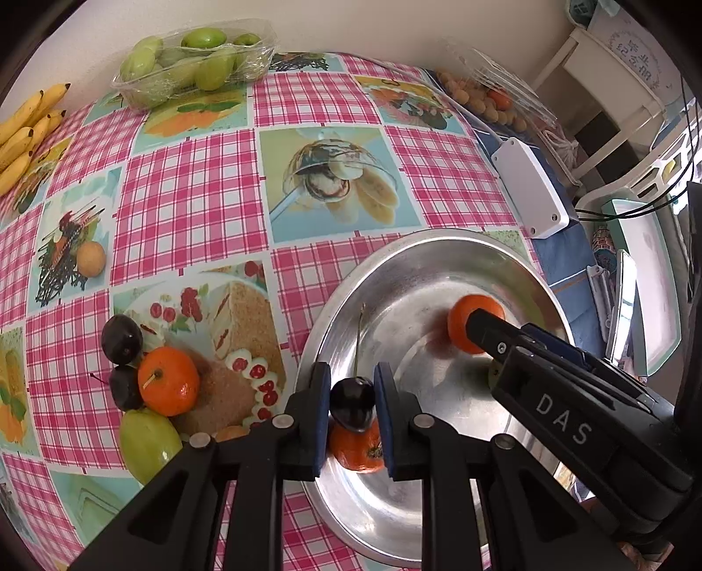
**what is distance of the dark cherry @ [352, 402] to the camera
Roughly is fine.**
roughly 4 inches

**Estimate depth: the steel bowl @ [517, 267]. Roughly is fine.**
roughly 7 inches

**How far is the steel bowl @ [517, 267] to the spot at pixel [353, 283]? Roughly is fine.**
roughly 5 inches

**Between the tangerine @ [168, 380] and the dark cherry @ [352, 402], how far is it? Roughly is fine.**
roughly 4 inches

**need distance the spot at pixel [458, 243] to the green fruit @ [146, 443]
Roughly is fine.**
roughly 9 inches

